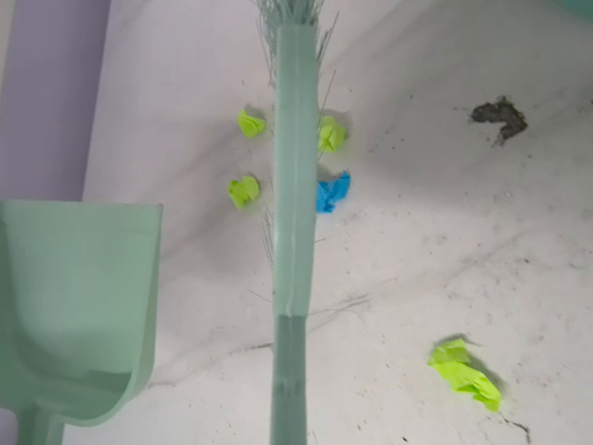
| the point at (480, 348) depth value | 9.1 in. |
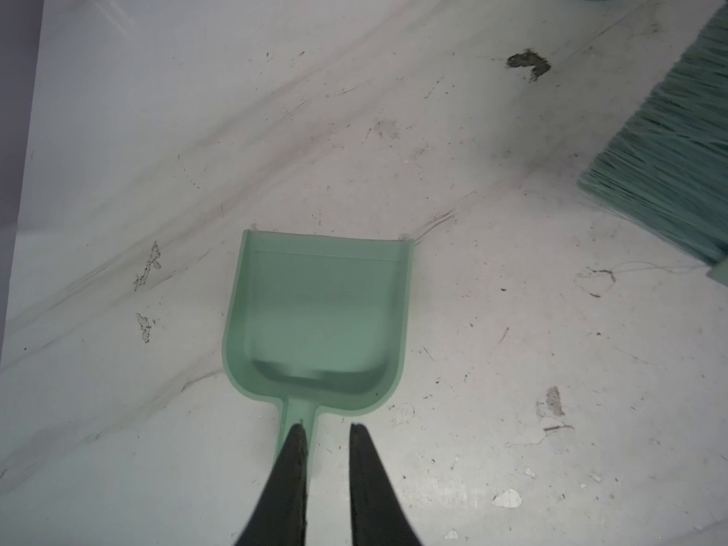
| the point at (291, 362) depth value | 9.9 in. |
